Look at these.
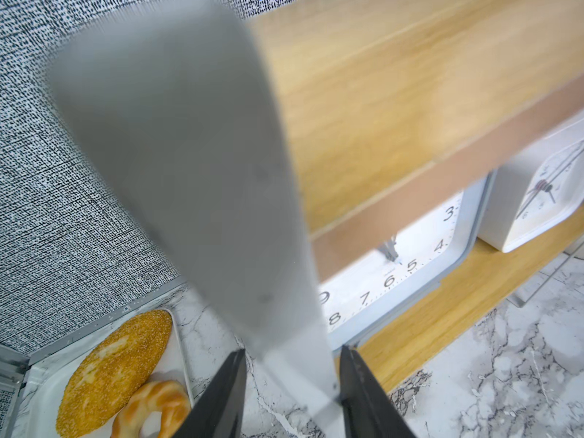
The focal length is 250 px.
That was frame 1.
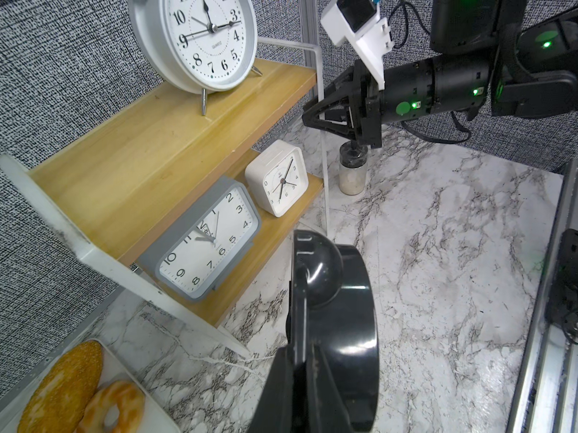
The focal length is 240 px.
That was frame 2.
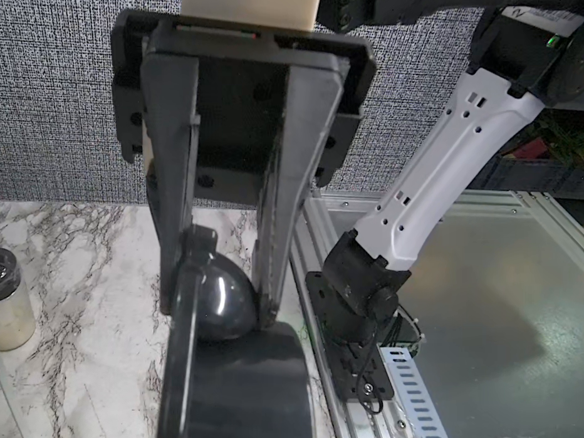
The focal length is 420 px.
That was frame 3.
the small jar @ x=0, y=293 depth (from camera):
39.2 cm.
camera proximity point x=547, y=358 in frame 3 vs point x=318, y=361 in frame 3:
Point x=318, y=361 in frame 3.
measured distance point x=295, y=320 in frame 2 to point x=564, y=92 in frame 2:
30.3 cm.
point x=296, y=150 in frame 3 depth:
14.1 cm.
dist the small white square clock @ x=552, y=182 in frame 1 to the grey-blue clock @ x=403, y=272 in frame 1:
12.8 cm.
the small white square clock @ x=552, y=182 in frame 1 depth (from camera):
18.3 cm.
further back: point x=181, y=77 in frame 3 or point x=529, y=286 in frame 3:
Point x=529, y=286 in frame 3.
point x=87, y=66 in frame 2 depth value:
41.8 cm.
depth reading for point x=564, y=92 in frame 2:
20.9 cm.
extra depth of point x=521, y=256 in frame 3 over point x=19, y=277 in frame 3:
43.8 cm.
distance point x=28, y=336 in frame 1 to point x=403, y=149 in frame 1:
64.6 cm.
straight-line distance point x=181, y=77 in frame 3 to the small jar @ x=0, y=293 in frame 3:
39.3 cm.
